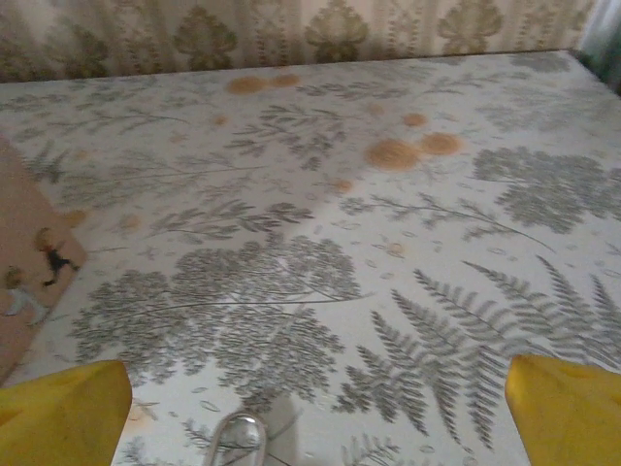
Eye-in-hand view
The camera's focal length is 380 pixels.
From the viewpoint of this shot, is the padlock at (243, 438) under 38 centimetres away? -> Yes
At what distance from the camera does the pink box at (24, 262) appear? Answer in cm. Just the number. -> 18.9
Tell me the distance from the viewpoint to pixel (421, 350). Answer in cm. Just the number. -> 18.4
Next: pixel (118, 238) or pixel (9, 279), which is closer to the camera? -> pixel (9, 279)
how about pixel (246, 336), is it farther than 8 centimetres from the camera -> Yes
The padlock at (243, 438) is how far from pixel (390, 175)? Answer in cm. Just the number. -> 19.3
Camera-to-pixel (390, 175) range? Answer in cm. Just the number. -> 27.5
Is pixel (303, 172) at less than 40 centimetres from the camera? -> Yes
